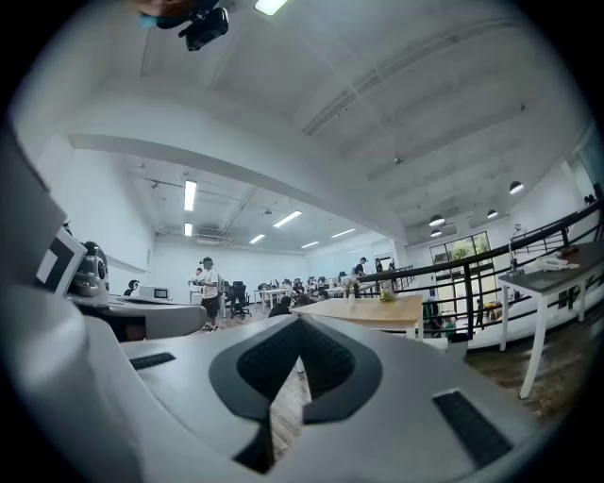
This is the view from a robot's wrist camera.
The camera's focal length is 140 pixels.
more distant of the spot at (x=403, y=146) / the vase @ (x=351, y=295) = The spot at (x=403, y=146).
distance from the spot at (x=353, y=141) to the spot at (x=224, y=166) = 2.44 metres.
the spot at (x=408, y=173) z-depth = 3.17 metres.
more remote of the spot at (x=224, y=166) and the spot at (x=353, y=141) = The spot at (x=353, y=141).
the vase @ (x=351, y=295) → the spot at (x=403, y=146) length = 3.33 metres.
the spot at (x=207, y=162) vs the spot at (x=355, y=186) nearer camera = The spot at (x=207, y=162).
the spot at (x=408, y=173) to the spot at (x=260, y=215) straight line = 4.87 metres.
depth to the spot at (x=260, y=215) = 4.97 metres.
